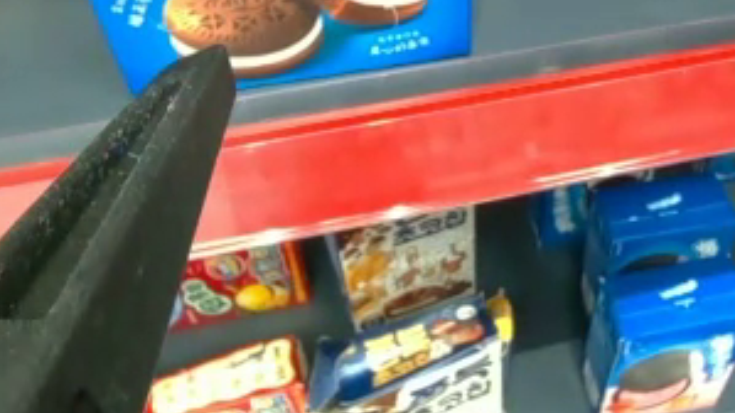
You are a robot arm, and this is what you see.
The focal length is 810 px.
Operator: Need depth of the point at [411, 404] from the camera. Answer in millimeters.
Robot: 497 millimeters
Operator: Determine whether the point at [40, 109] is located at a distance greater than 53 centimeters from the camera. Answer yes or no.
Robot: No
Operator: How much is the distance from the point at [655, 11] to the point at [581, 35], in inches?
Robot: 1.2 inches
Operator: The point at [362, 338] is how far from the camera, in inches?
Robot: 19.5 inches
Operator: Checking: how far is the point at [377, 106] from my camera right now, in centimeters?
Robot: 26.1 centimeters
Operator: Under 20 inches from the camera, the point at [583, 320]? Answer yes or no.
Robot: No
